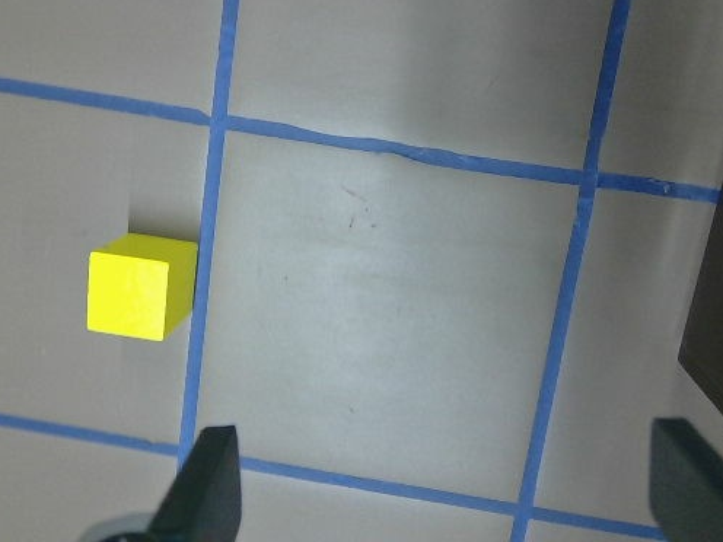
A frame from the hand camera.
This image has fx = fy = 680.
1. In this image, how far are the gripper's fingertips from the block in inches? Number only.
11.6
